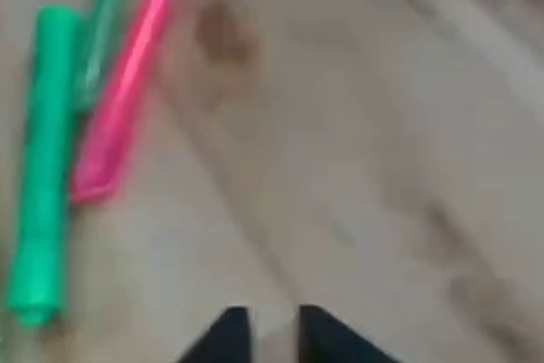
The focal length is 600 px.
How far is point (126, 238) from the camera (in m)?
0.200
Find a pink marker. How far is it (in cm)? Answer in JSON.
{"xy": [106, 146], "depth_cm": 20.6}
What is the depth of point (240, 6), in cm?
21.0
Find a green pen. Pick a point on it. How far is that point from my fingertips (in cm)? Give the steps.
Where the fingertips would meet: at (280, 327), depth: about 10.9 cm
Green pen: at (35, 290), depth: about 19.1 cm
Forward = object depth - fingertip depth = 19.1 - 10.9 = 8.2 cm
Right of the fingertips: about -7.0 cm
Down from the fingertips: about 0.2 cm
Straight-line distance = sqrt(forward^2 + right^2 + down^2) = sqrt(8.2^2 + (-7.0)^2 + 0.2^2) = 10.8 cm
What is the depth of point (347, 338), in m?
0.090
